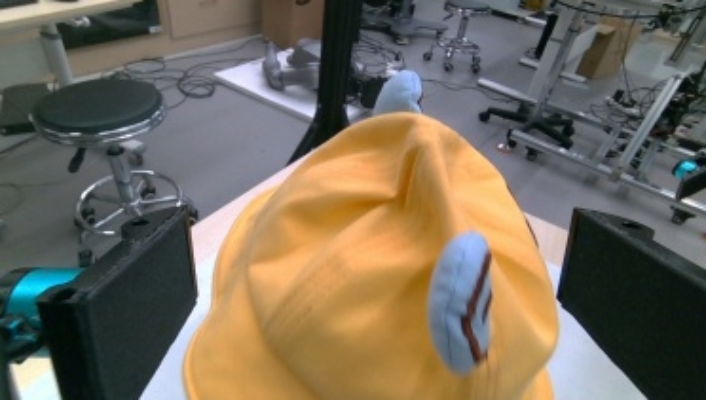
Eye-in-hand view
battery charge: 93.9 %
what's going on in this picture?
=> a yellow hat with light blue ear-like bits sits on a table between two black gripper fingers, with a cluttered lab behind it.
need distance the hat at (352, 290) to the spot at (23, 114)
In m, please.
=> around 2.20 m
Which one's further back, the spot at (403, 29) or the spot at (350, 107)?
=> the spot at (403, 29)
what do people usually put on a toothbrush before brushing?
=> toothpaste
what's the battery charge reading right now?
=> the battery charge is at 93.9 %.
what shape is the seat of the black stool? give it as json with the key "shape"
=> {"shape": "round"}
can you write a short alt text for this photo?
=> a yellow hat on a table between black gripper jaws in a lab.
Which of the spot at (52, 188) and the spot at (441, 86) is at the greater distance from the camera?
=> the spot at (441, 86)
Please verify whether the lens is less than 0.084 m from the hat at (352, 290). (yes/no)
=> no
